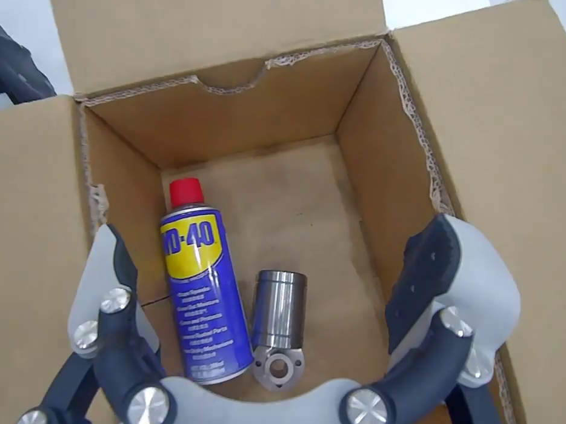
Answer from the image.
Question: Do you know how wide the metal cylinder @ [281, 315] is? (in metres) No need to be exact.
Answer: Around 0.05 metres, I'd say.

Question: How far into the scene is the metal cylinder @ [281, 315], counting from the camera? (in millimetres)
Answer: I'd estimate 271 millimetres.

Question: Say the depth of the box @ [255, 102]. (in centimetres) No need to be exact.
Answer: Its depth is about 25 centimetres.

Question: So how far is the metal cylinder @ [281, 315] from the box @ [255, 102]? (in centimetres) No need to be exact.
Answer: 20 centimetres or so.

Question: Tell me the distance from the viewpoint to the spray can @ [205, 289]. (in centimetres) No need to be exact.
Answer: I'd say 26 centimetres.

